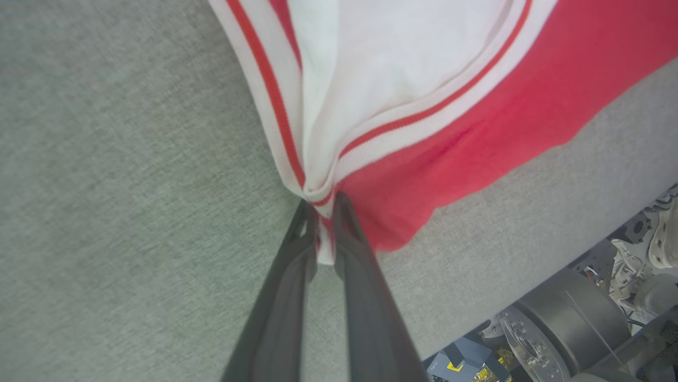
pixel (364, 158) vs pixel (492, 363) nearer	pixel (364, 158)
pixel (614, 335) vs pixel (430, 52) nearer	pixel (430, 52)
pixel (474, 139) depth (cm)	11.0
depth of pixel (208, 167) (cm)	9.4
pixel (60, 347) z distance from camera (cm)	10.5
